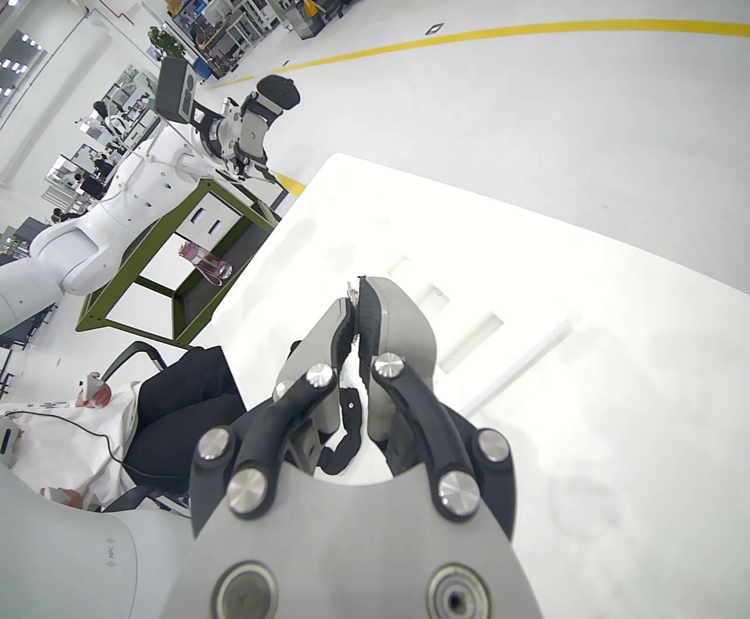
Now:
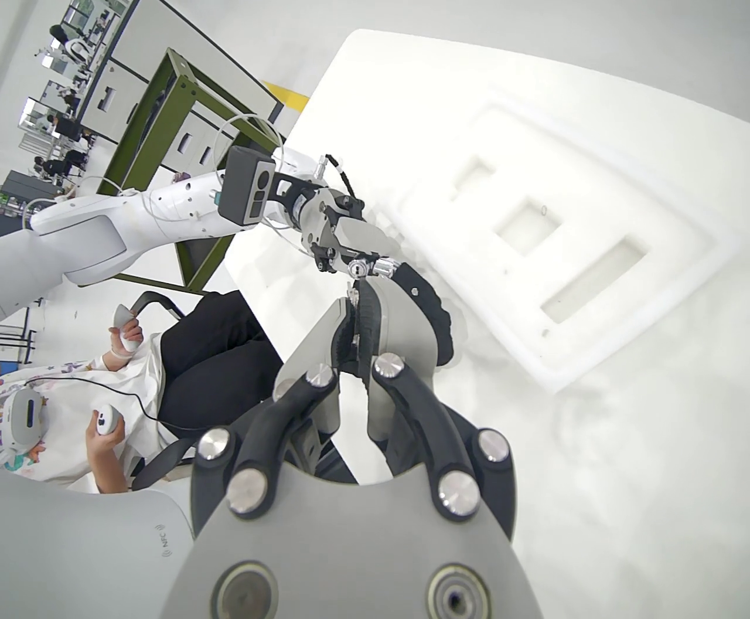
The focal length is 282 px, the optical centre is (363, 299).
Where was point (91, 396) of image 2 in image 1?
[63, 434]
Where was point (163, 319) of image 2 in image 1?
[146, 369]
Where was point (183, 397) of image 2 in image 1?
[150, 444]
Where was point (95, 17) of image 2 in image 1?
[136, 97]
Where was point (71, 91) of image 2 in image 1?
[102, 156]
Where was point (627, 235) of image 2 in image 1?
[491, 311]
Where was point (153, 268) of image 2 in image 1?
[147, 321]
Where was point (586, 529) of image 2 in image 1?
hidden
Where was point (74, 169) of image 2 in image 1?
hidden
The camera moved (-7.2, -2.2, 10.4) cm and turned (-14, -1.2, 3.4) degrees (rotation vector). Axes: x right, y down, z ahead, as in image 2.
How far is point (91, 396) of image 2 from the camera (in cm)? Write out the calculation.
Same point in image 1: (63, 434)
Lens distortion: too large to triangulate
Estimated depth: about 74.4 cm
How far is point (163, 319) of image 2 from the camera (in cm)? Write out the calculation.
Same point in image 1: (146, 369)
Lens distortion: small
With the camera's turn undone = (146, 369) rotated by (14, 1.2, -3.4) degrees = (165, 310)
Shift in y = 310 - 319 = -9 px, too small to triangulate
Estimated depth: about 221.1 cm
